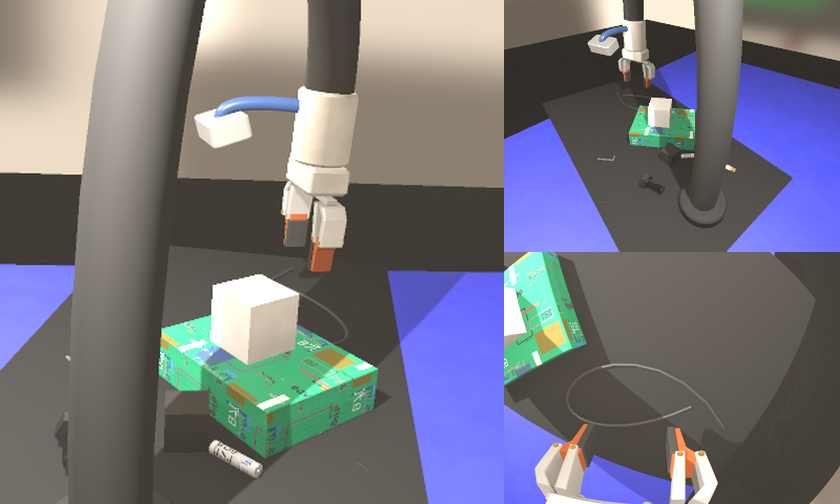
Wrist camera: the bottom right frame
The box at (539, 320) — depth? 126 millimeters
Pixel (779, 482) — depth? 1808 millimeters
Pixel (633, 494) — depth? 259 millimeters
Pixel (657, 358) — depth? 193 millimeters
